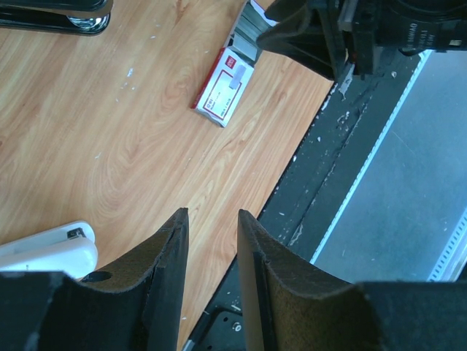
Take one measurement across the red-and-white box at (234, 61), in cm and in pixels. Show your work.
True size ≈ 4.0 cm
Endpoints: (218, 53), (253, 71)
Size in pixels = sqrt((253 - 218)^2 + (71 - 53)^2) = 39 px
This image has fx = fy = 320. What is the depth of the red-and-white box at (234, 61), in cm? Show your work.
Distance from the camera = focal length * true size / size in pixels = 320 * 4.0 / 39 = 32.8 cm
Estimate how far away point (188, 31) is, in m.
0.295
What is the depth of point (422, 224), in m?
0.565
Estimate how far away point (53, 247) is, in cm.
24.4
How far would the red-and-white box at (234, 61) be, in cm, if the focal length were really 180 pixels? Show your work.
Distance from the camera = focal length * true size / size in pixels = 180 * 4.0 / 39 = 18.5 cm
